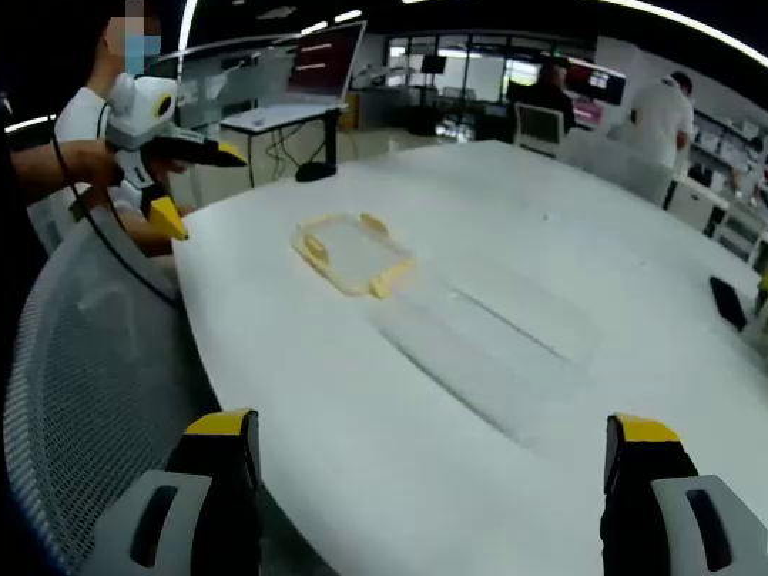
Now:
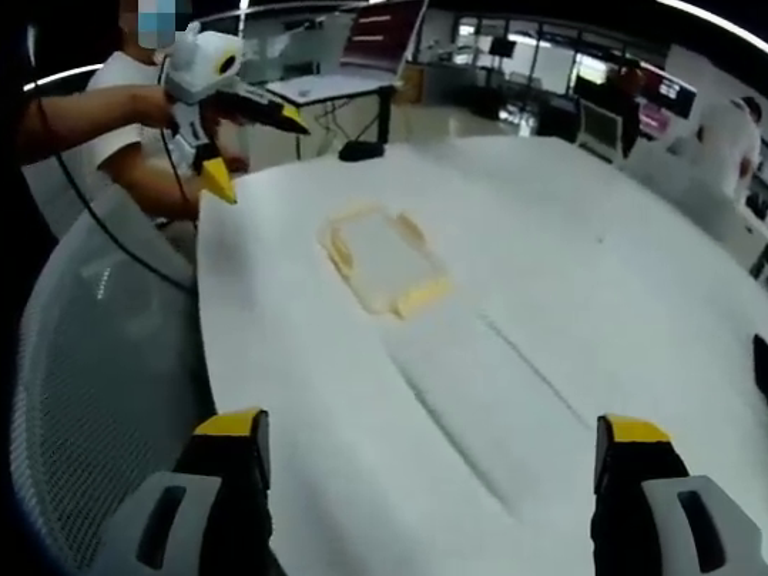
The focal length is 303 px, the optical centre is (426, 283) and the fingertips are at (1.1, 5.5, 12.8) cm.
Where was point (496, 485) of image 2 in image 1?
[497, 420]
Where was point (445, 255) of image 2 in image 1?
[409, 243]
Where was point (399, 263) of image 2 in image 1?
[369, 254]
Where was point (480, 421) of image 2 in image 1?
[470, 369]
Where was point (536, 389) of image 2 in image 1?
[517, 340]
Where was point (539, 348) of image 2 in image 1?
[511, 308]
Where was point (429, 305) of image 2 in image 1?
[403, 284]
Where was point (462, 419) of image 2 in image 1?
[452, 370]
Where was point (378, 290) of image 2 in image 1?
[353, 277]
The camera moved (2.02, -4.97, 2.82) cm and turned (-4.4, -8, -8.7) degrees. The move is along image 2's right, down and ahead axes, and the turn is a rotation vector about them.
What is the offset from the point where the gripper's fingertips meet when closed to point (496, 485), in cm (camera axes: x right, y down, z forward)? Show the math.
Match in image 1: (497, 420)
Lens distortion: too large to triangulate
Depth by eye ~ 19.0 cm
Right of the camera ~ 5.3 cm
Down from the camera ~ 15.5 cm
Offset = (right, down, depth) - fingertips = (5.3, 15.5, 19.0) - (1.1, 5.5, 12.8) = (4.2, 10.0, 6.2) cm
If I closed now, would that point be between the fingertips? no
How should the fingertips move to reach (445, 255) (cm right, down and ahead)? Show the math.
Match in image 1: (409, 243)
Lens distortion: small
Without the rotation = (409, 243) rotated by (4.4, 8, 8.7) degrees = (459, 220)
Disparity in y = 220 - 255 = -35 px
Pixels from centre = 220 - 283 = -63 px
Depth = (focal length * move down - pixels from centre * move ahead) / disparity = (303 * (-4.97) - (-63) * 2.82) / (-35) = (-1505.91 - (-177.66)) / (-35) = -1328.25 / (-35) = 38.0 cm
Right of the camera = (x - centre x) * depth / focal length = (445 - 426) * 38.0 / 303 = 2.4 cm
Down from the camera = (y - centre y) * depth / focal length = (255 - 283) * 38.0 / 303 = -3.5 cm
Offset = (right, down, depth) - fingertips = (2.4, -3.5, 38.0) - (1.1, 5.5, 12.8) = (1.3, -9.0, 25.2) cm
If I closed now, would that point be between the fingertips? no
